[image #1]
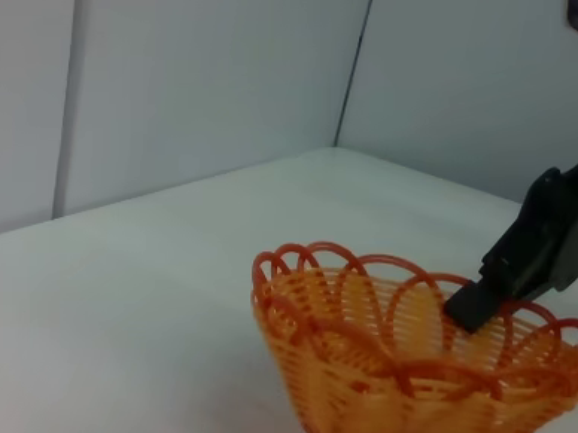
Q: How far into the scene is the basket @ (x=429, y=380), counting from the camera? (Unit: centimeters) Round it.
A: It's about 31 cm away.
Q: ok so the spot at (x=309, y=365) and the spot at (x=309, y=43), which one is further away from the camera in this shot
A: The spot at (x=309, y=43) is deeper.
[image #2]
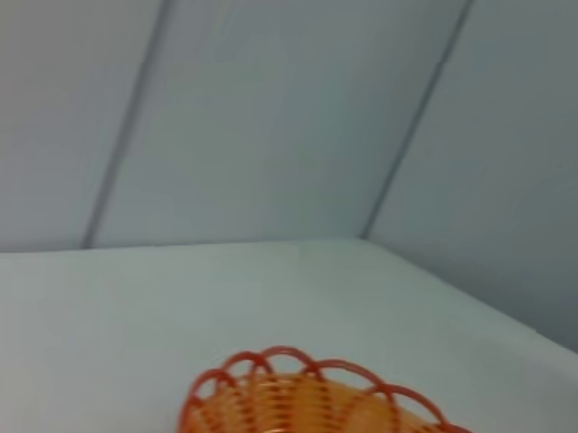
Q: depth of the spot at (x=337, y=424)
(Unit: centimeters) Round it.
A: About 41 cm from the camera.
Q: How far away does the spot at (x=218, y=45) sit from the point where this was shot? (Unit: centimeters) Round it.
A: Somewhere near 59 cm.
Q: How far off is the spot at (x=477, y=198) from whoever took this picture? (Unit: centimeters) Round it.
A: Estimated at 86 cm.
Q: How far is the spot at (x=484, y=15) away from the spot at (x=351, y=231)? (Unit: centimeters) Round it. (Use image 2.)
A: ~23 cm
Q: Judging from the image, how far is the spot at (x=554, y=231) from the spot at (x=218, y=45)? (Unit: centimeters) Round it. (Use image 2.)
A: I'd say 39 cm.
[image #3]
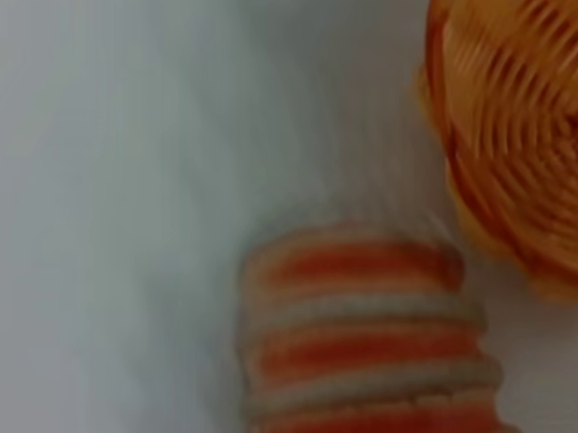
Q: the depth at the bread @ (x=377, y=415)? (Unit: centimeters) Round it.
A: 19 cm or so.
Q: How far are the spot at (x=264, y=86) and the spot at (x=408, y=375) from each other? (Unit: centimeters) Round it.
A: roughly 10 cm
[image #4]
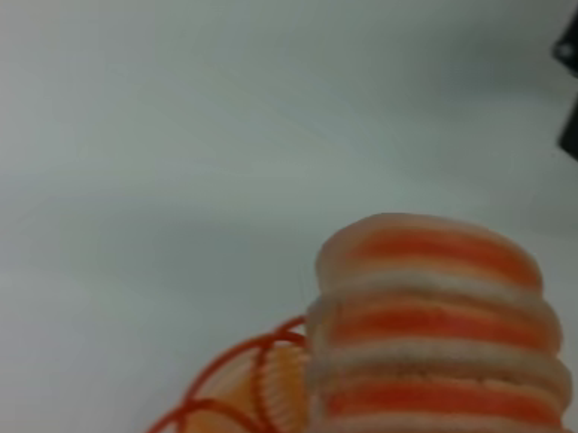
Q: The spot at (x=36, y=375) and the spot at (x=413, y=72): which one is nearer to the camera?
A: the spot at (x=36, y=375)
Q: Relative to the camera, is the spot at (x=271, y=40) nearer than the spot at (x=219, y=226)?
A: nope
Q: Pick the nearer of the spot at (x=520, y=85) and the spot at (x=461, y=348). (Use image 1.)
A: The spot at (x=461, y=348), by the look of it.
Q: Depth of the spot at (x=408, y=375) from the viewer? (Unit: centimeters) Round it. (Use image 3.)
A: I'd say 19 cm.
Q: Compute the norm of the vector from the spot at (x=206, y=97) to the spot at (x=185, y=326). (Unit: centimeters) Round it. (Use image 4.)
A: Best guess: 12 cm.
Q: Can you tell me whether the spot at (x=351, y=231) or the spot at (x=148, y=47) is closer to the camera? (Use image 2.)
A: It's the spot at (x=148, y=47).
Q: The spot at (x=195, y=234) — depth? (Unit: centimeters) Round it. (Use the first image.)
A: 59 cm, roughly.
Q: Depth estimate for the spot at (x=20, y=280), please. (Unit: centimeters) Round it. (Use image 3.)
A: Roughly 22 cm.
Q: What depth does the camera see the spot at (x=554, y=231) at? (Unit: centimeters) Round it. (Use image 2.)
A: It's about 83 cm away.
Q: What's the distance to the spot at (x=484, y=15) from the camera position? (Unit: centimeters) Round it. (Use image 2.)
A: About 85 cm from the camera.
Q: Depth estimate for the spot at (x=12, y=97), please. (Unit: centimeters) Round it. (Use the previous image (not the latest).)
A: About 23 cm.
